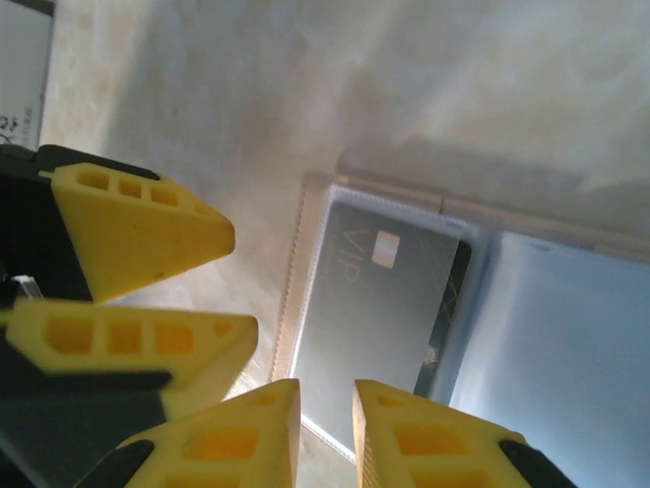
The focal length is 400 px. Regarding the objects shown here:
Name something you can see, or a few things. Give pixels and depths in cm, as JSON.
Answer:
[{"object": "dark grey VIP credit card", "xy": [386, 305], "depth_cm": 13.6}]

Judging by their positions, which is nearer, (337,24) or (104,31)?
(337,24)

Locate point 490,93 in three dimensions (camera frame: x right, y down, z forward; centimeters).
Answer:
(5.0, -4.7, 12.0)

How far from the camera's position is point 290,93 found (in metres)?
0.174

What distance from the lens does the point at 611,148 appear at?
0.101 m

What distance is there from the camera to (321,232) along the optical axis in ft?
0.531

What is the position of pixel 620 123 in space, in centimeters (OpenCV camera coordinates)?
(7.5, -3.2, 10.0)

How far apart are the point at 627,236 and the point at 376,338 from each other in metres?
0.078

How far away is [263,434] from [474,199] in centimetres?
9.3

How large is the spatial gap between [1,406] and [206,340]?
0.148ft

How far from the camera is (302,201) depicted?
171 mm

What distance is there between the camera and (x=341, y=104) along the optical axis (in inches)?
6.15

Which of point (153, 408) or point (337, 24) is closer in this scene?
point (153, 408)

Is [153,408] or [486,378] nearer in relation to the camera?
[153,408]

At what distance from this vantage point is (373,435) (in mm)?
66

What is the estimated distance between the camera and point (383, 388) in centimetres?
8.4

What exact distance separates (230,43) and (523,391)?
0.198 meters

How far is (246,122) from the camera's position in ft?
0.633
